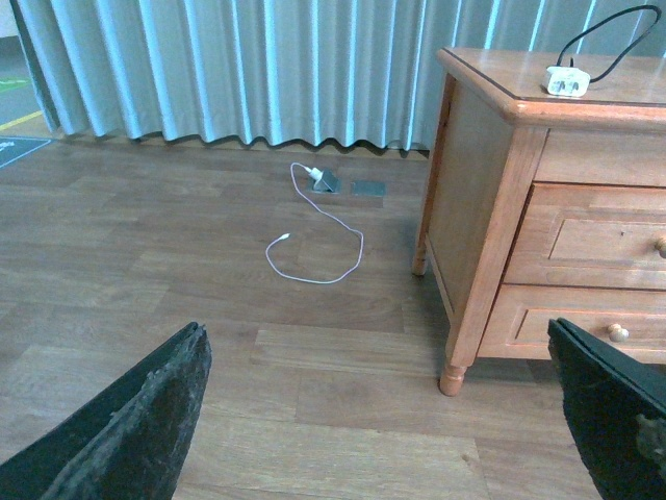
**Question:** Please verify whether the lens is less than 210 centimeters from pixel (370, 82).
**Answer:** yes

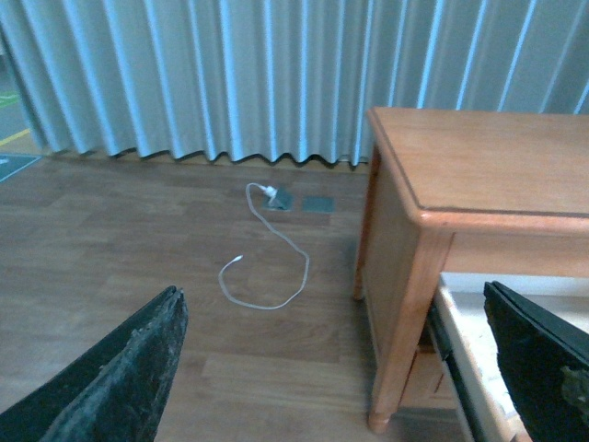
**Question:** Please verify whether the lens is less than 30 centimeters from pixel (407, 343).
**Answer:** no

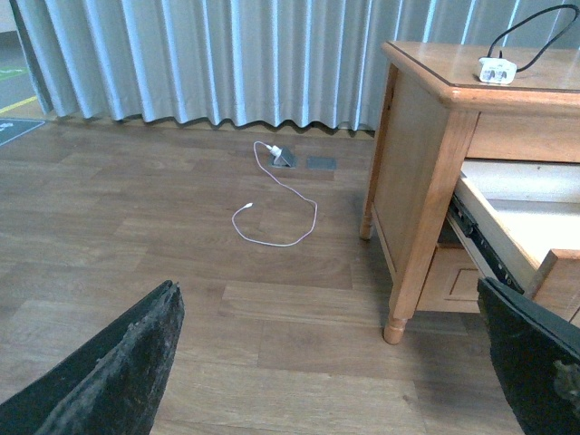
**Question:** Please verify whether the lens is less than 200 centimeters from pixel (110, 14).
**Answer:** yes

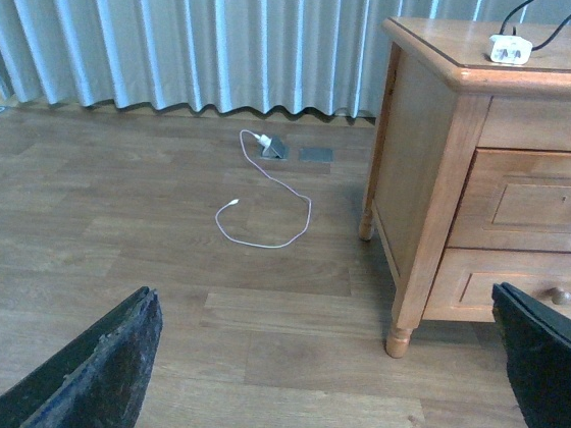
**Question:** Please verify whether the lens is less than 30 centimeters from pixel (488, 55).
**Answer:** no

